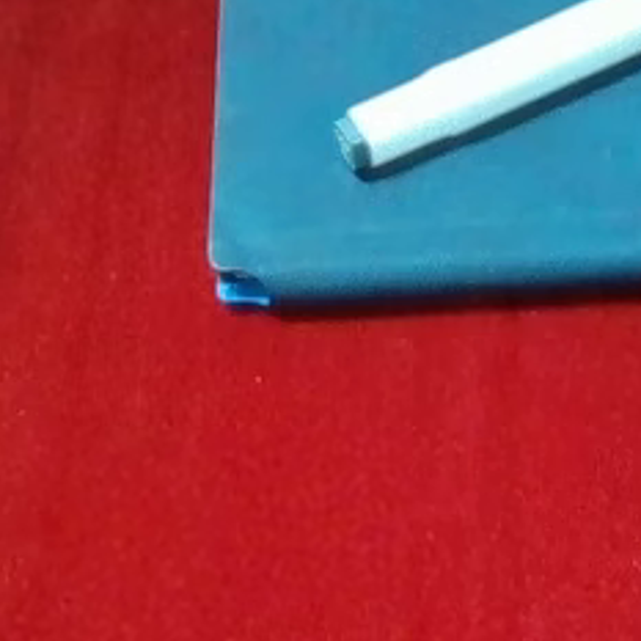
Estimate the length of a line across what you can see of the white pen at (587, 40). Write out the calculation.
Physical size ≈ 1.9 cm
Endpoints: (572, 7), (602, 72)
Size in the image = √((602 − 572)² + (72 − 7)²) = 72 px
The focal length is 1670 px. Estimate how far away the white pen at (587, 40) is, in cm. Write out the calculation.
Distance from the camera = focal length × physical size / size in the image = 1670 × 1.9 / 72 = 44.1 cm
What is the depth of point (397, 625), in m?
0.39
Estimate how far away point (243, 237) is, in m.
0.44
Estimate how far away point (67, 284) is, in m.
0.45
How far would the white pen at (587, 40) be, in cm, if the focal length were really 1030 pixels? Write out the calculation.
Distance from the camera = focal length × physical size / size in the image = 1030 × 1.9 / 72 = 27.2 cm
